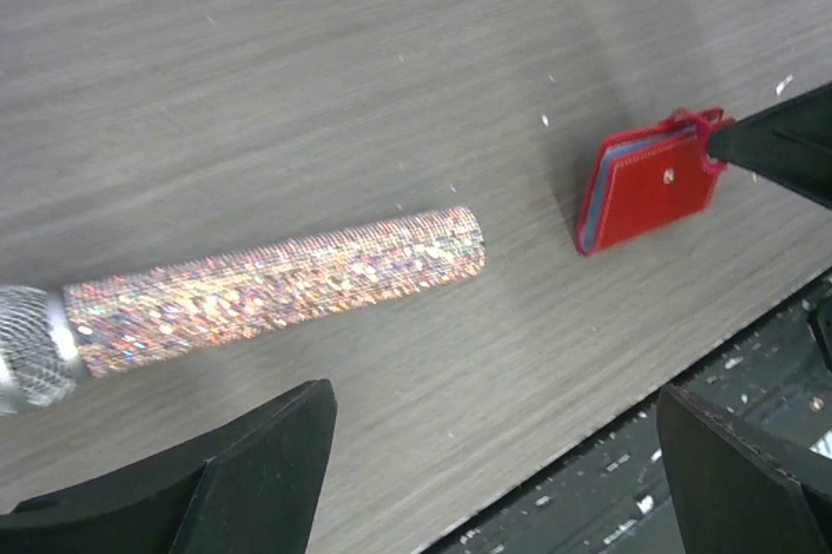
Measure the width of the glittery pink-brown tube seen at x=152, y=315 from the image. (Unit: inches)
1.5 inches
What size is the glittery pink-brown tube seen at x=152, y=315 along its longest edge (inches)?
7.0 inches
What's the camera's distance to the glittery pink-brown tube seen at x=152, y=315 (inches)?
9.4 inches
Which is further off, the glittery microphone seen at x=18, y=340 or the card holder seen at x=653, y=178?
the card holder
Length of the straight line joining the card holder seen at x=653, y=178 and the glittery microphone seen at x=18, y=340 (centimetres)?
31.2 centimetres
